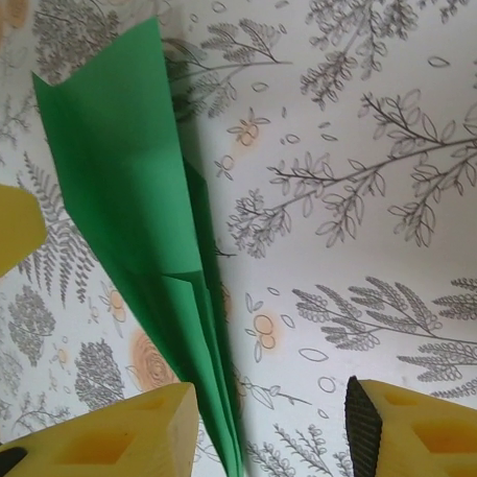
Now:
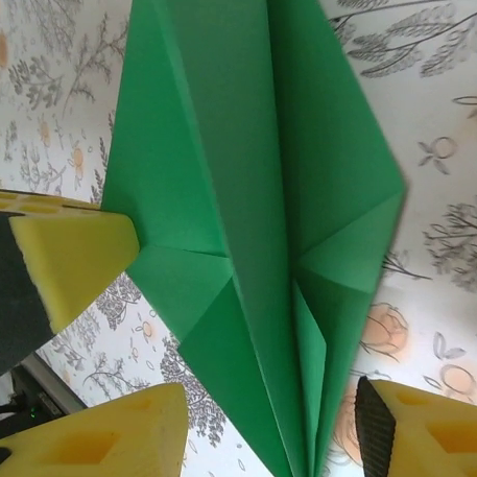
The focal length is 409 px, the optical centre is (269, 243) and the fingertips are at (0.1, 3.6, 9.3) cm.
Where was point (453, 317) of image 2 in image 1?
[252, 279]
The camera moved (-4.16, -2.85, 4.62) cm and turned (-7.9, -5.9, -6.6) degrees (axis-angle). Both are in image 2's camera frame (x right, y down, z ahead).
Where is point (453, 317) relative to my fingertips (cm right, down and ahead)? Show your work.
Match in image 1: (252, 279)
Lens distortion: small
Without the rotation = (252, 279) rotated by (7.9, 5.9, 6.6) degrees = (293, 223)
Parallax in x = 293 - 453 = -160 px
Pixels from centre = 293 - 269 = 24 px
Depth = (focal length * move right - pixels from centre * move ahead) / parallax = (409 * (-4.16) - 24 * 4.62) / (-160) = (-1701.44 - 110.88) / (-160) = -1812.32 / (-160) = 11.3 cm
Right of the camera = (x - centre x) * depth / focal length = (453 - 269) * 11.3 / 409 = 5.1 cm
Down from the camera = (y - centre y) * depth / focal length = (317 - 243) * 11.3 / 409 = 2.0 cm
From the fingertips = (right, down, depth) - fingertips = (5.1, 2.0, 11.3) - (0.1, 3.6, 9.3) = (5.0, -1.6, 2.0) cm
Would the fingertips close on that exact spot? no
